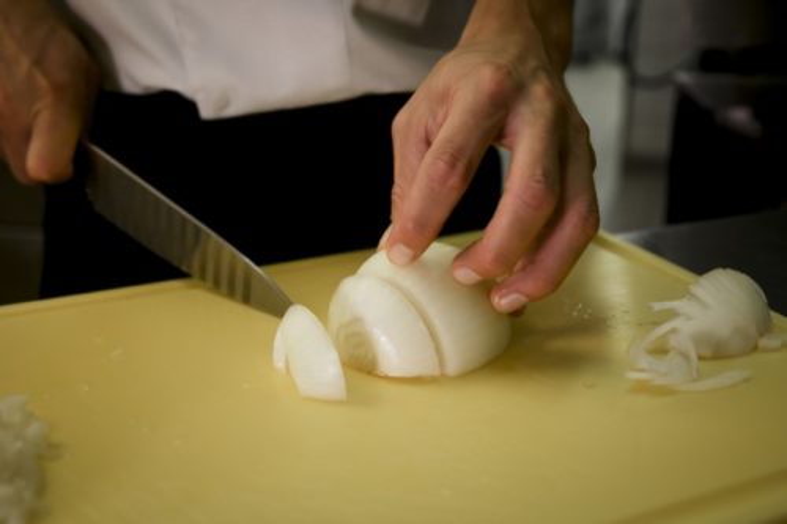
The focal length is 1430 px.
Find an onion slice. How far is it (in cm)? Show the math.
Pixel: (309, 354)
Edges: (287, 310), (331, 398)
Apparent size = √((331 − 287)² + (398 − 310)²) = 98 px
Actual size ≈ 4.5 cm
Distance = focal length × actual size / apparent size = 1430 × 4.5 / 98 = 65.7 cm
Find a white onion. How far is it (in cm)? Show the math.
Pixel: (392, 328)
Edges: (273, 353), (506, 315)
Apparent size = √((506 − 273)² + (353 − 315)²) = 236 px
Actual size ≈ 10.9 cm
Distance = focal length × actual size / apparent size = 1430 × 10.9 / 236 = 66.0 cm
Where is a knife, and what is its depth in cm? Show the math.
Pixel: (177, 233)
Edges: (85, 162), (284, 312)
Apparent size = √((284 − 85)² + (312 − 162)²) = 249 px
Actual size ≈ 12.9 cm
Distance = focal length × actual size / apparent size = 1430 × 12.9 / 249 = 74.1 cm
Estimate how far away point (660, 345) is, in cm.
67.9
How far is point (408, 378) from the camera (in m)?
0.658
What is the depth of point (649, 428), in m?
0.615
